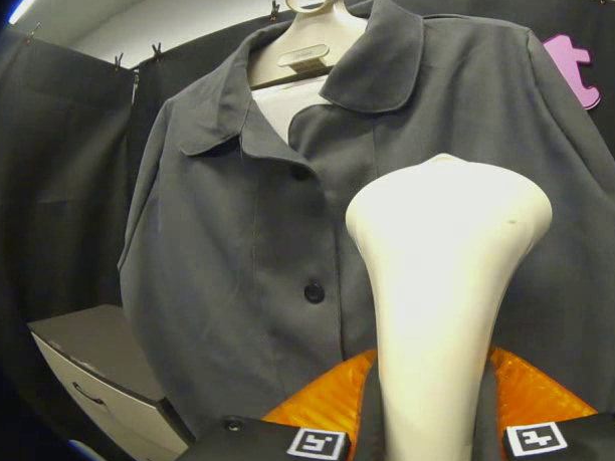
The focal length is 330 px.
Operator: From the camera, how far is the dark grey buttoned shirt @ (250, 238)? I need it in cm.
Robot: approx. 24.6 cm
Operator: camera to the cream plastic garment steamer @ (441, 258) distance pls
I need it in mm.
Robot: approx. 107 mm
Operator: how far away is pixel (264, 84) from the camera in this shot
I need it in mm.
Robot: approx. 278 mm
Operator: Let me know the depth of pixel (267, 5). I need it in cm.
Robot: approx. 96.1 cm
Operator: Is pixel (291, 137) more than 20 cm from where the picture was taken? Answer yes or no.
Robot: yes
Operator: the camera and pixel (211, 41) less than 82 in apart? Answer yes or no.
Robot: yes
